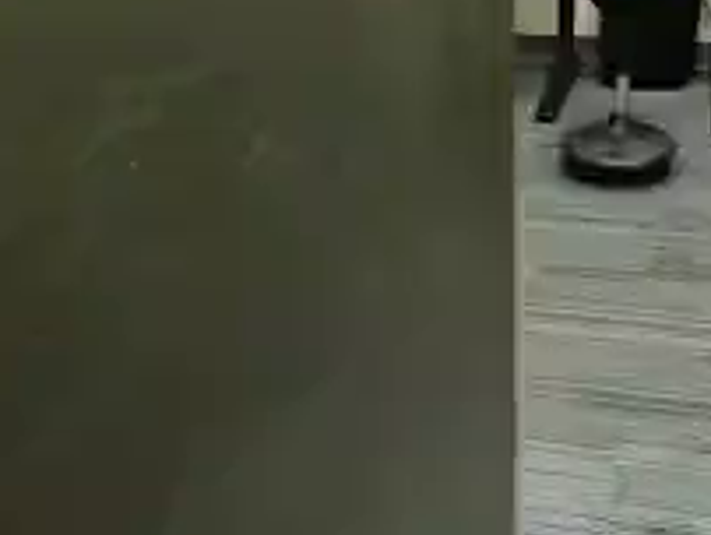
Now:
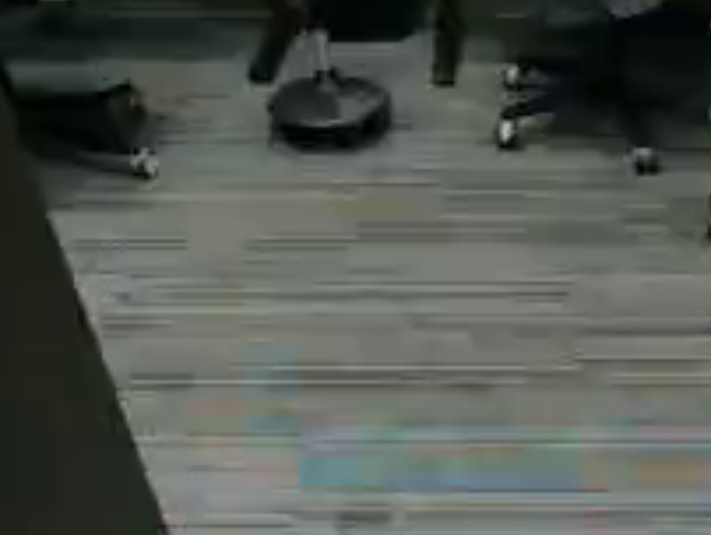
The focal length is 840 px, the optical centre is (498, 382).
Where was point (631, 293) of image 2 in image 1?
out of view
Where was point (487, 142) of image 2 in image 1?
out of view
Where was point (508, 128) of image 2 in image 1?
out of view
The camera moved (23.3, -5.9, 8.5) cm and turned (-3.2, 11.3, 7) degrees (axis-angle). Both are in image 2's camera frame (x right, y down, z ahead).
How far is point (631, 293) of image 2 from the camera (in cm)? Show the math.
Match in image 1: out of view, so can't triangulate
Depth by eye ≈ 170.0 cm
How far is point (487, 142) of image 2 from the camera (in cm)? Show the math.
Match in image 1: out of view, so can't triangulate
Depth by eye ≈ 222.7 cm
